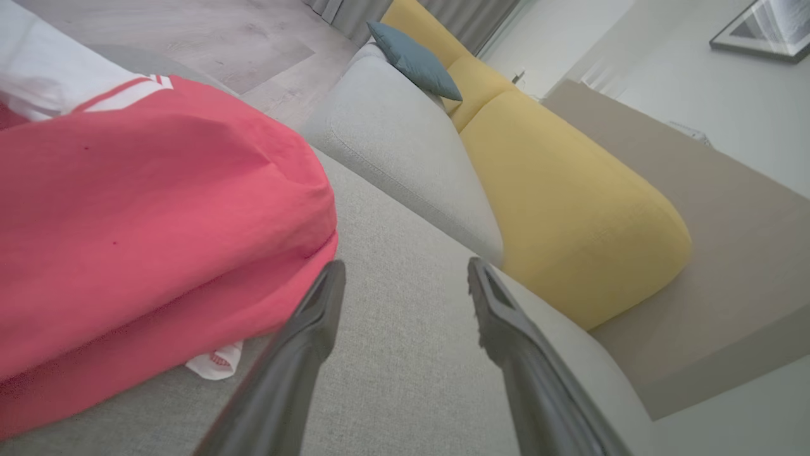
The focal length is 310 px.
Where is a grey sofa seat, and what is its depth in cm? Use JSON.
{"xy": [378, 125], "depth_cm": 70.4}
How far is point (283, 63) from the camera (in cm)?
157.4
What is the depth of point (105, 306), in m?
0.12
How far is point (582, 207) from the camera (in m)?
0.73
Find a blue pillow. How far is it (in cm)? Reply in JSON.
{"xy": [409, 56], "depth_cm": 151.5}
